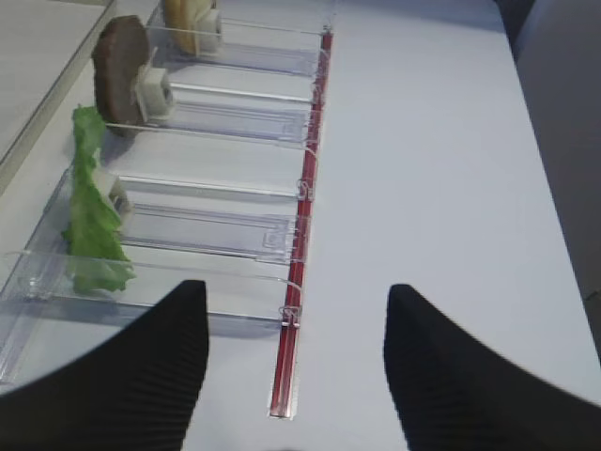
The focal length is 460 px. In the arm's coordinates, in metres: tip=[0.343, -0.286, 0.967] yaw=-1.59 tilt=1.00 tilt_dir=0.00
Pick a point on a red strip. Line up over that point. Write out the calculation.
Red strip: pixel (280, 409)
Spot straight below the gripper: (307, 431)
Gap right in the picture ≈ -0.016 m
Gap up in the picture ≈ 0.012 m
Picture right, in the arm's axes = (cos(yaw), sin(yaw)) = (cos(-1.59), sin(-1.59)) = (-0.019, -1.000)
Picture up, in the arm's axes = (-sin(yaw), cos(yaw)) = (1.000, -0.019)
Move = gap right × picture right + gap up × picture up = -0.016 × (-0.019, -1.000) + 0.012 × (1.000, -0.019) = (0.012, 0.016) m
Target = tip + move = (0.343, -0.286) + (0.012, 0.016) = (0.355, -0.270) m
Length of the move = √(0.012² + 0.016²) = 0.02000 m
Lined up before moving (within 0.02 m)? 0.02000 ≥ 0.02, so no
